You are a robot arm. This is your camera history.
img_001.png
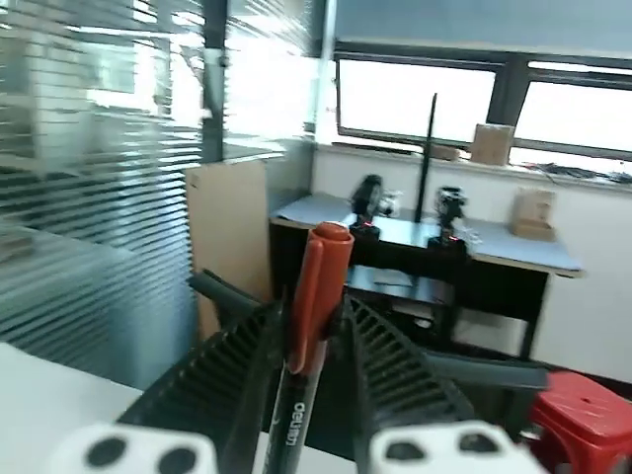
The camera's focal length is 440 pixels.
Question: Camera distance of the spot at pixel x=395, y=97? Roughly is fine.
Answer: 2.2 m

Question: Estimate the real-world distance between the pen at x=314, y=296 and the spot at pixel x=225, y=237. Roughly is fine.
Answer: 1.4 m

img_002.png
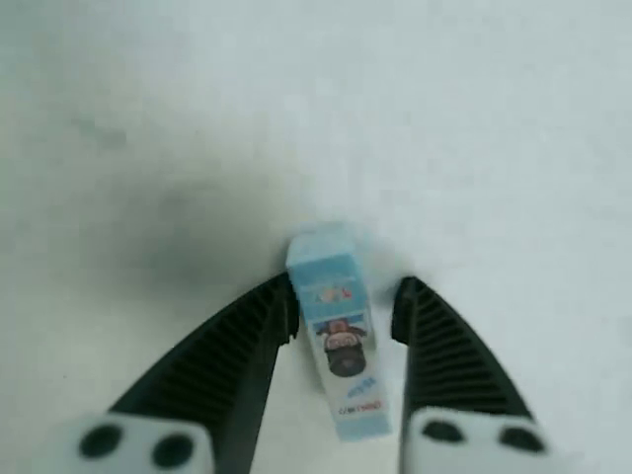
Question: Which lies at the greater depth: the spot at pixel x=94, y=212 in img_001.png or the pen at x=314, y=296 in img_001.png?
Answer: the spot at pixel x=94, y=212 in img_001.png

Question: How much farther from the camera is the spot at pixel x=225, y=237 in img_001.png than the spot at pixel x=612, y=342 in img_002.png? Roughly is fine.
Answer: 1.4 m

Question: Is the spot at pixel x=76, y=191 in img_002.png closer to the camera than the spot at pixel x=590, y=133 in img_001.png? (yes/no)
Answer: yes

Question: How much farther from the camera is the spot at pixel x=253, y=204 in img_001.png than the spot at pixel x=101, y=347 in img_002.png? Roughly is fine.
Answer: 1.5 m

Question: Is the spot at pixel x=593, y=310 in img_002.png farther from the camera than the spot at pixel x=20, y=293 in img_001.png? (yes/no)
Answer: no

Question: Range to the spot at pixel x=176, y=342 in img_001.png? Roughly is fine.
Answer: 1.4 m

